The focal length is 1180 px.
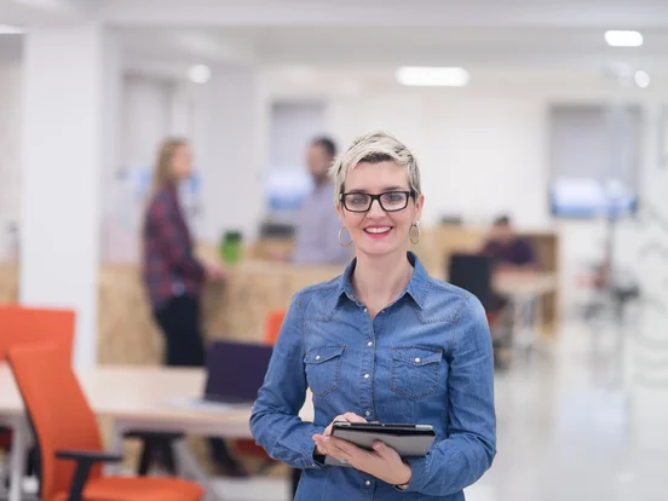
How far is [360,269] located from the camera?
2.47 meters

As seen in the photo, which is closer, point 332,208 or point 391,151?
point 391,151

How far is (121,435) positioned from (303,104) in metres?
14.4

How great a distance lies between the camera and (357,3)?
7.47 metres

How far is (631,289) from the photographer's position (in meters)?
9.42

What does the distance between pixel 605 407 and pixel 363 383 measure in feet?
24.4

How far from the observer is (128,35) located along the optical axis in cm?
950

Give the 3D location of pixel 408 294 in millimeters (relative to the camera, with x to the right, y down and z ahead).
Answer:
(152, 90, 2419)

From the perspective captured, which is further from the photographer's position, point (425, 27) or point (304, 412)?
point (425, 27)

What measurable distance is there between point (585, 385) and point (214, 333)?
423 cm

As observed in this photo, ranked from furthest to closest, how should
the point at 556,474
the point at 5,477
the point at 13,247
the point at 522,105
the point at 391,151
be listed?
the point at 522,105, the point at 13,247, the point at 556,474, the point at 5,477, the point at 391,151

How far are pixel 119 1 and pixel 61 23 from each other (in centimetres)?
40

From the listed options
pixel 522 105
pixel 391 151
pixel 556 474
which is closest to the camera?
pixel 391 151

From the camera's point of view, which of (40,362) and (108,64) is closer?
(40,362)

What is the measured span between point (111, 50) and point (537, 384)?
5.00 m

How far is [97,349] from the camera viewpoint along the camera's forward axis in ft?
24.9

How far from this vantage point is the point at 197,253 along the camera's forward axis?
1034 centimetres

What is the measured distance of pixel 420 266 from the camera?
2495 millimetres

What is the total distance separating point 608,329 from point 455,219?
8.07 feet

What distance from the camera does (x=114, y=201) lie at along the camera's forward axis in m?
7.86

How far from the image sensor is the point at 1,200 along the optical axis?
11.8 meters

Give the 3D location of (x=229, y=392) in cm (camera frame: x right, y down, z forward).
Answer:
(-42, 56, 469)

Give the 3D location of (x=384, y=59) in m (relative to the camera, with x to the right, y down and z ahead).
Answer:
(0.49, -1.87, 11.60)
